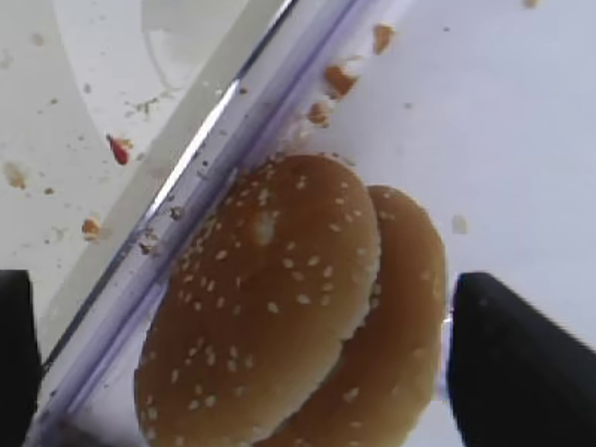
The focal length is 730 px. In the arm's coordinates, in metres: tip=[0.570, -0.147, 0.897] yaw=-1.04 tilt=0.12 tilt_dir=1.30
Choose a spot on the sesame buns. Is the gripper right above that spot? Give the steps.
Sesame buns: pixel (292, 316)
Spot straight below the gripper: (265, 165)
Offset right in the picture: about 0.008 m
Offset up in the picture: about -0.020 m
Picture right, in the arm's axes = (cos(yaw), sin(yaw)) = (cos(-1.04), sin(-1.04)) = (0.506, -0.862)
Picture up, in the arm's axes = (-sin(yaw), cos(yaw)) = (0.862, 0.506)
Move = offset right * picture right + offset up * picture up = 0.008 * (0.506, -0.862) + (-0.020) * (0.862, 0.506) = (-0.013, -0.017) m
Goal = tip + move = (0.570, -0.147) + (-0.013, -0.017) = (0.557, -0.164) m
Length of the move = sqrt((-0.013)^2 + (-0.017)^2) = 0.021 m
Lined up (within 0.02 m)? 0.021 >= 0.02, so no
